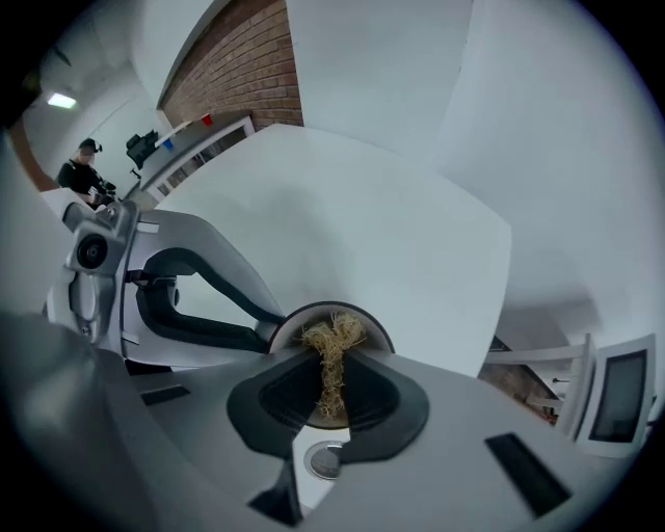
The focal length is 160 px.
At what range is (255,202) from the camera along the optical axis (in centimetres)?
26.6

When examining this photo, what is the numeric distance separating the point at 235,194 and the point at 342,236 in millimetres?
245

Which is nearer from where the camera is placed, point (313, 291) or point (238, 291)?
point (238, 291)

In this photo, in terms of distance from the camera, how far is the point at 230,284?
0.287ft

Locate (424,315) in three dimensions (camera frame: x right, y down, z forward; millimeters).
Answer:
(118, 64, 182)

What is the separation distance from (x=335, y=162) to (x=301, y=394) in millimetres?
381

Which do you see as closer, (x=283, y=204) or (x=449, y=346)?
(x=449, y=346)

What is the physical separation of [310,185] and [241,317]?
25.1 cm

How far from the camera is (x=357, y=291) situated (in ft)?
0.645

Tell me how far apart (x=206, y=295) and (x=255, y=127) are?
1.166 metres

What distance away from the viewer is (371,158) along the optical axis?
1.031 feet

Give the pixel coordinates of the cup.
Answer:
(357, 311)

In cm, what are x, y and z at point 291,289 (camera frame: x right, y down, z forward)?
(-5.4, 3.0, 19.9)

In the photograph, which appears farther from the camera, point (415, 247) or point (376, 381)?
point (415, 247)

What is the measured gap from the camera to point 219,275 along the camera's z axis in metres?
0.085

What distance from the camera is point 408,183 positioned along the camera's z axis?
0.278m

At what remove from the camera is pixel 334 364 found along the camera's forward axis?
9.4 cm

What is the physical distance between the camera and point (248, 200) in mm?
270
